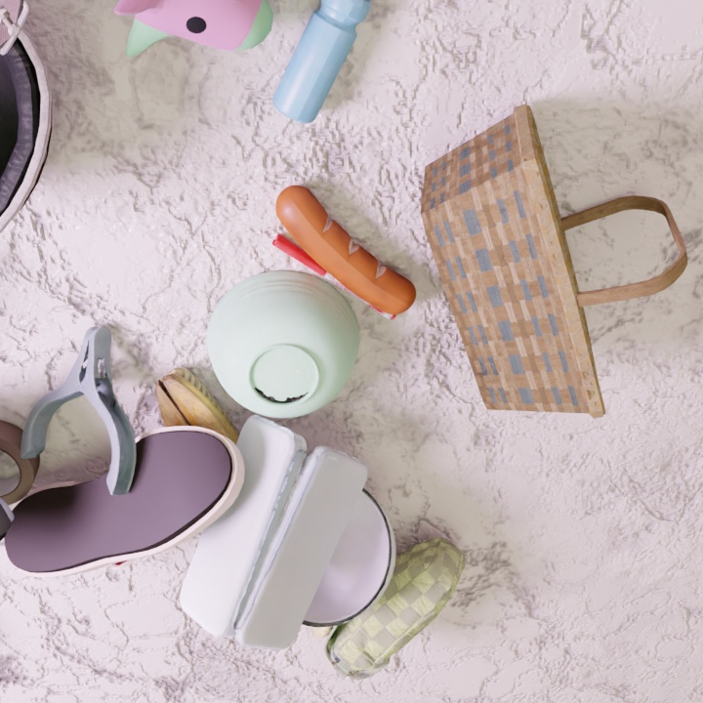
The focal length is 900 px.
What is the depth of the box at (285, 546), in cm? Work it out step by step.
Endpoints: (300, 435), (210, 634)
Physical size ≈ 21.4 cm
Apparent size = sqrt((300 - 210)^2 + (634 - 435)^2) = 218 px
Distance = focal length * physical size / apparent size = 900 * 21.4 / 218 = 88.3 cm
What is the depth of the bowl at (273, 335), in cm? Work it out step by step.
Endpoints: (205, 342), (360, 342)
Physical size ≈ 14.7 cm
Apparent size = 360 - 205 = 155 px
Distance = focal length * physical size / apparent size = 900 * 14.7 / 155 = 85.4 cm
